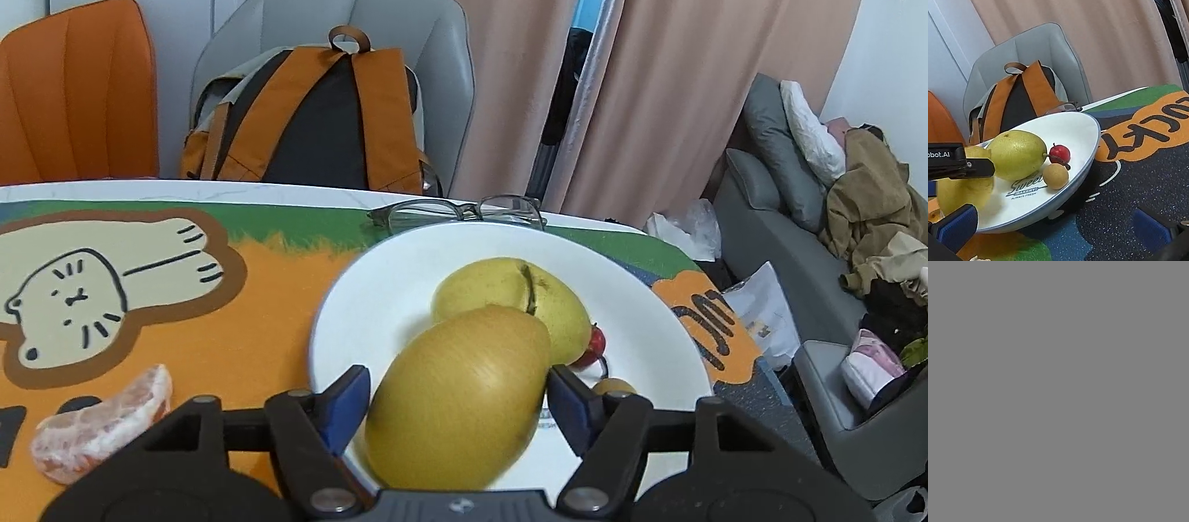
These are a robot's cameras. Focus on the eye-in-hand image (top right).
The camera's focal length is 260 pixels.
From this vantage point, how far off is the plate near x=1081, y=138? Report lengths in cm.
30.1 cm
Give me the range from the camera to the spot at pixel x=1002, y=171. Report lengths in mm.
288 mm
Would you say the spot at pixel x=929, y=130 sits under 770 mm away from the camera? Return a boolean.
false
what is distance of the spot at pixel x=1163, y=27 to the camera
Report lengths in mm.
1336 mm
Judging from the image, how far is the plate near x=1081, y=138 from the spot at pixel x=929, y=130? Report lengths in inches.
39.0 in
